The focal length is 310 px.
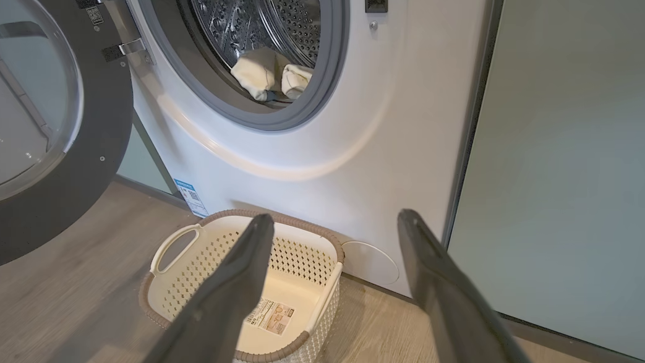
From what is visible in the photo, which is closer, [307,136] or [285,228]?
[307,136]

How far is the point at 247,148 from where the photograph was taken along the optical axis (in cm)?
54.6

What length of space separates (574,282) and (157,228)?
913mm

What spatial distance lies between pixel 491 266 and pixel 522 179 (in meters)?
0.148

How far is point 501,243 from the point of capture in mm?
365

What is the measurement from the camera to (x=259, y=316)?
57.6cm

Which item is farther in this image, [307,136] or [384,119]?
[307,136]

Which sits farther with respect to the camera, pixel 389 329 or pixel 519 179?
pixel 389 329

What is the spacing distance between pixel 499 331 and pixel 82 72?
1.983 feet

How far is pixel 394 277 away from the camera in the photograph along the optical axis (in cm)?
52.1

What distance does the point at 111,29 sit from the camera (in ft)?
1.599

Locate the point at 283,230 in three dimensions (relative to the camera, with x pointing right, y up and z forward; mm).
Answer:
(-73, -93, 575)

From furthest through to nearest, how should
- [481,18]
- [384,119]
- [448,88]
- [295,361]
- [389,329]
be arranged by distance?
1. [389,329]
2. [295,361]
3. [384,119]
4. [448,88]
5. [481,18]

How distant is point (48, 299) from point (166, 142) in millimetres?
473

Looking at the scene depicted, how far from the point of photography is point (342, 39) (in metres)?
0.342

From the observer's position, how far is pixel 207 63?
21.37 inches

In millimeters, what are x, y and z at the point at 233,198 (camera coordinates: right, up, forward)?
(-184, -35, 641)

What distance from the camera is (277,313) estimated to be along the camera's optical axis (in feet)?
1.891

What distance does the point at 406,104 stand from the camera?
326mm

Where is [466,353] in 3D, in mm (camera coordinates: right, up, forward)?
(32, -38, 62)

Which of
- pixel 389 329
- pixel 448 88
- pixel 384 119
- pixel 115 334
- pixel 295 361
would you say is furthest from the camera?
pixel 115 334

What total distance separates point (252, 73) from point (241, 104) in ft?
0.195

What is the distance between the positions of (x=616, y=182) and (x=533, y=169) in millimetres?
70
